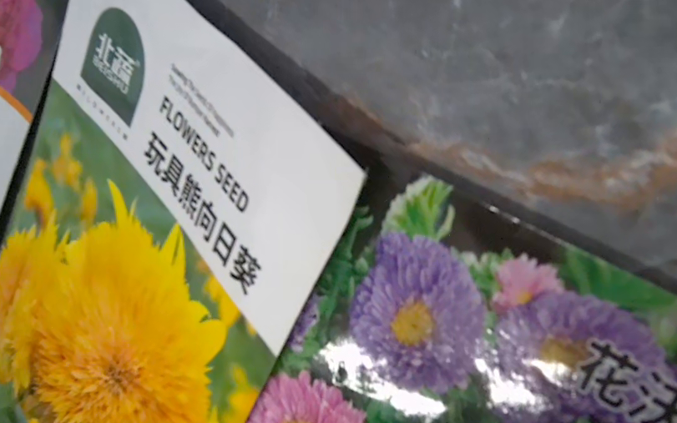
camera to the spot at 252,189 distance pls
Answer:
5.1 in
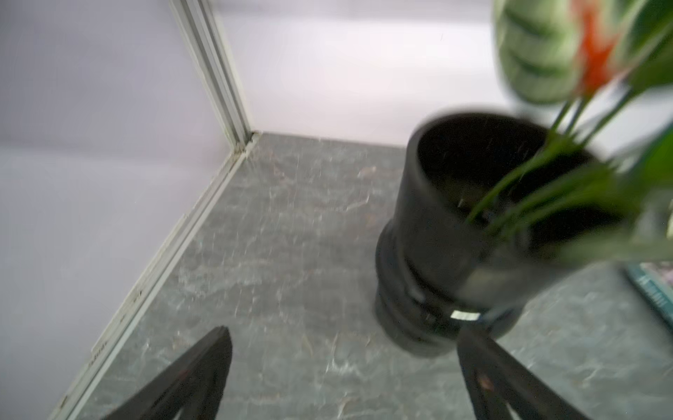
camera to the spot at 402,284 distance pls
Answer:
6.4 in
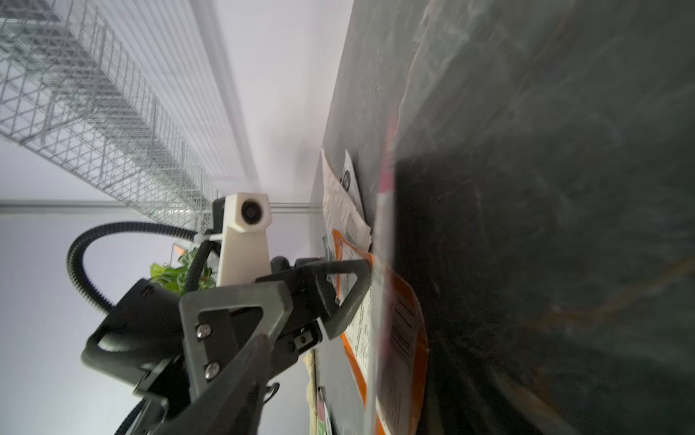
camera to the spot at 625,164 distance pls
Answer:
1.9 in
